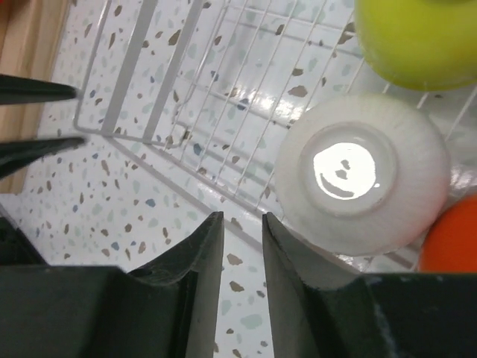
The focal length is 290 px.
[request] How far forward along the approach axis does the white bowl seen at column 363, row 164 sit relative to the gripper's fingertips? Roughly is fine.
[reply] 1 inch
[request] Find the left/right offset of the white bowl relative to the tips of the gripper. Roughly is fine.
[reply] right by 3 inches
